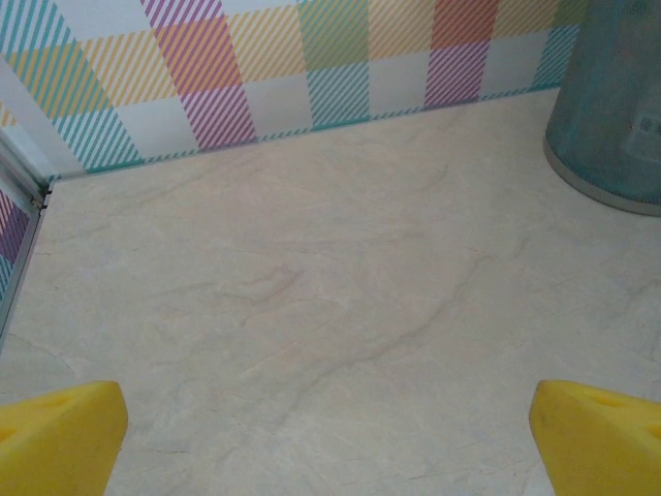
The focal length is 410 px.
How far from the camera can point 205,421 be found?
36.0 centimetres

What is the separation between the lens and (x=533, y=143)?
1.781 ft

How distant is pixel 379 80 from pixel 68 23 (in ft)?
1.279

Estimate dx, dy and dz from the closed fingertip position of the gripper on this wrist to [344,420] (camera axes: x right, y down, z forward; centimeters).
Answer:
(1.6, 11.3, 25.8)

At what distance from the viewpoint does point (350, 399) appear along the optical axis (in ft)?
1.186

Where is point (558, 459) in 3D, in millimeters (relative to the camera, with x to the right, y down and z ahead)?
(49, 44, 85)

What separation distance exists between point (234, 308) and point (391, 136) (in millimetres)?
326

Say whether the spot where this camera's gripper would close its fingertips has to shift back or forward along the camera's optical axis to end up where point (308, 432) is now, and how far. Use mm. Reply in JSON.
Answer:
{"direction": "forward", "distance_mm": 255}

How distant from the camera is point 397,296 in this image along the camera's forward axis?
1.378 ft

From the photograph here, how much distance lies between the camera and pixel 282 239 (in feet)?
1.571

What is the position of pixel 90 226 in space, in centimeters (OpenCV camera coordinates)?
(-30.1, -2.9, 51.8)

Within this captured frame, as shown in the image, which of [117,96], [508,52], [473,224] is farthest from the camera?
[508,52]

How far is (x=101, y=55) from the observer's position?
487mm

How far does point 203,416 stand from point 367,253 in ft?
0.764

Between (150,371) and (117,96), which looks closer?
(150,371)

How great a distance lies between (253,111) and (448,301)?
1.243ft

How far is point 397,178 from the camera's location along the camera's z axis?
524mm

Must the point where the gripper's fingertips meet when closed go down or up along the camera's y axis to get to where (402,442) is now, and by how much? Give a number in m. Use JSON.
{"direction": "down", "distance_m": 0.126}

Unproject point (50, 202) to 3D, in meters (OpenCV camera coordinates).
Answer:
(-0.378, -0.065, 0.553)

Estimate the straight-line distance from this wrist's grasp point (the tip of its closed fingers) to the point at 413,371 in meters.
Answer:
0.301

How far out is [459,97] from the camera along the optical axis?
625 millimetres

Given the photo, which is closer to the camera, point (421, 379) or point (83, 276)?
point (421, 379)

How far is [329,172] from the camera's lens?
54.1 cm

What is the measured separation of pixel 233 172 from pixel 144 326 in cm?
23.8

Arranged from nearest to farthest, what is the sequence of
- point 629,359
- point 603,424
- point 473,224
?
point 603,424
point 629,359
point 473,224

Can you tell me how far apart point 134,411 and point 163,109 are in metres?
0.391

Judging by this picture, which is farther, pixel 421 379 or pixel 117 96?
pixel 117 96
